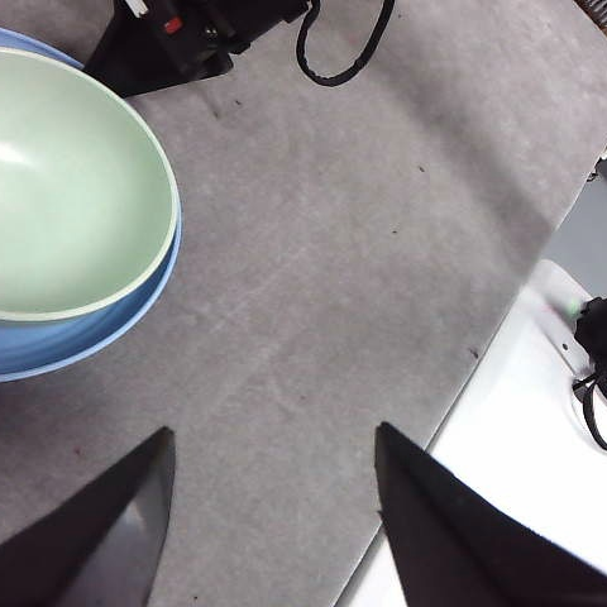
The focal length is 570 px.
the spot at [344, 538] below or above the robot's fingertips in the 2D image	below
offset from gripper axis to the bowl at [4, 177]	left 139 mm; up 29 mm
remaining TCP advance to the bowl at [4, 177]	190 mm
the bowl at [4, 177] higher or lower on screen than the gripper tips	higher
